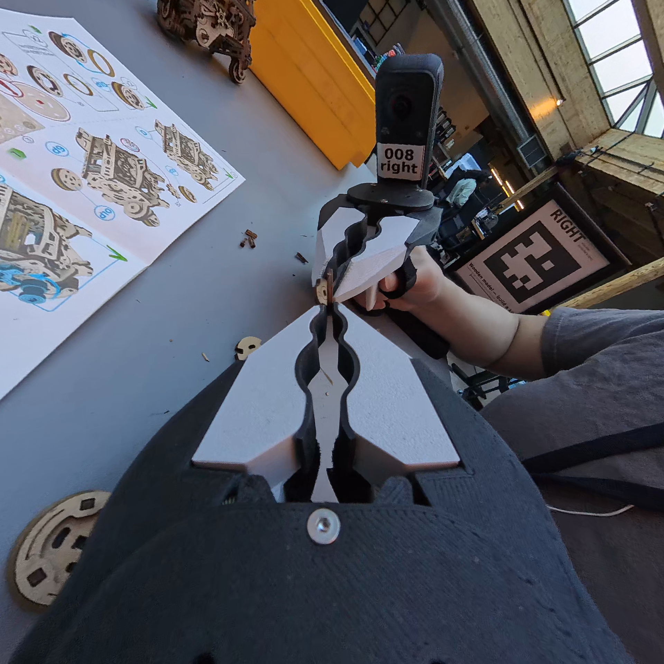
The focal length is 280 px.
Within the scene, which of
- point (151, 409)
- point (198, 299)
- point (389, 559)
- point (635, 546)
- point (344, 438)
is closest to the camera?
point (389, 559)

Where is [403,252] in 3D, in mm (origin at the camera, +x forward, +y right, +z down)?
(179, 46, -51)

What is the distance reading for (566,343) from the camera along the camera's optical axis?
35.8 centimetres

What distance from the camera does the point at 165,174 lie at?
18.2cm

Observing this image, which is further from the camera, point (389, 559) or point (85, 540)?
point (85, 540)

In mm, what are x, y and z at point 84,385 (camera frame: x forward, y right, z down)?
(105, -93, 20)

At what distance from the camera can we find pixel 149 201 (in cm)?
16.0

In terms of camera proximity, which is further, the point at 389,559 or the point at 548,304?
the point at 548,304

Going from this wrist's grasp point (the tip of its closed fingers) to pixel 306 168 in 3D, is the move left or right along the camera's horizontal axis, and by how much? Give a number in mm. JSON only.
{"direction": "left", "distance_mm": 34}

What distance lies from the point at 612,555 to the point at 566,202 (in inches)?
28.89

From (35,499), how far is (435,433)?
0.119m

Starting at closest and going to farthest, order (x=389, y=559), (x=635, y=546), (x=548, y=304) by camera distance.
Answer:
(x=389, y=559) < (x=635, y=546) < (x=548, y=304)

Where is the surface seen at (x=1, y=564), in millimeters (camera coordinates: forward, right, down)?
(75, -89, 63)

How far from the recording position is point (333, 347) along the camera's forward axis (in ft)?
0.748

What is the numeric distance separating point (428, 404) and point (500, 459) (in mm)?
21

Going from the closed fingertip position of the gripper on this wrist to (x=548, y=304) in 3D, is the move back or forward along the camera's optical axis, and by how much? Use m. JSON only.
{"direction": "forward", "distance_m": 0.572}

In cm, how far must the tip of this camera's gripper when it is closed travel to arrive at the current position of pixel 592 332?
37.3

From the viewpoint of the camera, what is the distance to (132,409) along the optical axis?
0.112 metres

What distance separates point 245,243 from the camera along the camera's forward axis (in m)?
0.210

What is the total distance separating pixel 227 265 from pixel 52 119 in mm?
106

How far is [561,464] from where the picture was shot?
0.802 feet

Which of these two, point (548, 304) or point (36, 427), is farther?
point (548, 304)

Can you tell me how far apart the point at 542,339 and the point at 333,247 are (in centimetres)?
35.8

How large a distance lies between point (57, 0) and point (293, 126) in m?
0.278

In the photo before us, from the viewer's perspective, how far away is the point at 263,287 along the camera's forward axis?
20.2 centimetres

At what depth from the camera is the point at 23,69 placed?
5.68 inches

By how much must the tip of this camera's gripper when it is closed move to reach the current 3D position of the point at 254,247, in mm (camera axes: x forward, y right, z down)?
(62, -60, -51)
